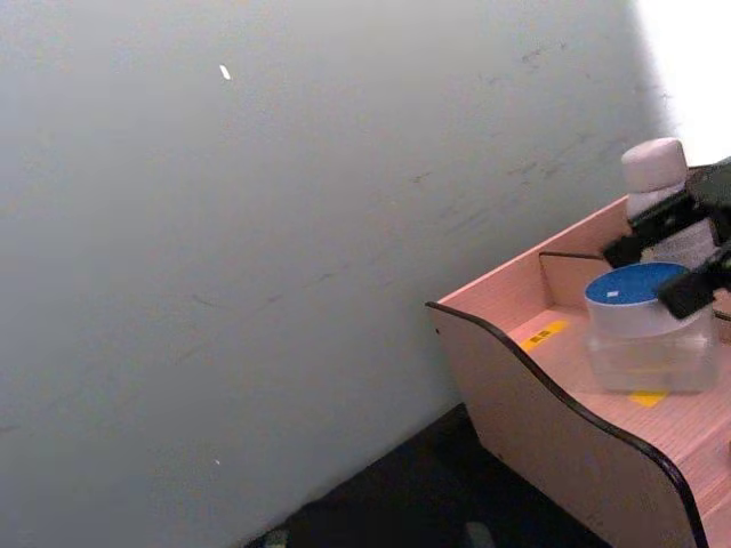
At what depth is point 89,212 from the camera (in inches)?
14.41

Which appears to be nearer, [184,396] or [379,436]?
[184,396]

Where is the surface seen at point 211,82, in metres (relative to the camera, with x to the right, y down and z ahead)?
(-0.133, -0.157, 0.382)

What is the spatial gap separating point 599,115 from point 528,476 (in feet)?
1.274

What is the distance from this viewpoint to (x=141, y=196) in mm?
377

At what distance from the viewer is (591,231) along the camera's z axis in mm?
459

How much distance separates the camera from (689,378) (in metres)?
0.312

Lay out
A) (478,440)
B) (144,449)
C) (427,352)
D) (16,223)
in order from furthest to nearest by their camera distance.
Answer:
(427,352)
(478,440)
(144,449)
(16,223)

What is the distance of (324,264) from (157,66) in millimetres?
222

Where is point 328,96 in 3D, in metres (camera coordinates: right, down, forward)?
(-0.036, -0.157, 0.412)

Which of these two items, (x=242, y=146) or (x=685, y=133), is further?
(x=685, y=133)

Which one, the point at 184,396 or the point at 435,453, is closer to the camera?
the point at 184,396

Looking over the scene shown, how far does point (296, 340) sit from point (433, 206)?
195 mm

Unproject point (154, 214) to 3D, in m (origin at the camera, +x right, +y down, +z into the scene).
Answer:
(-0.182, -0.045, 0.383)

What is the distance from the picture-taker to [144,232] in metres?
0.382

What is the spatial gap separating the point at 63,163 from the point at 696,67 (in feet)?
2.023

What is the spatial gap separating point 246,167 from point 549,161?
0.324 metres

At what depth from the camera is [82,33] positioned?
1.138 feet

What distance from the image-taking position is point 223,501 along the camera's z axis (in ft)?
1.446

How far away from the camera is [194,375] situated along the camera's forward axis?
41.4 centimetres

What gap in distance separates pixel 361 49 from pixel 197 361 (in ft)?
1.055

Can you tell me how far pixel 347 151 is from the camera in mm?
428

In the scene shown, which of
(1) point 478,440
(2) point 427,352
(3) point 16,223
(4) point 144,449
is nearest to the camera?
(3) point 16,223
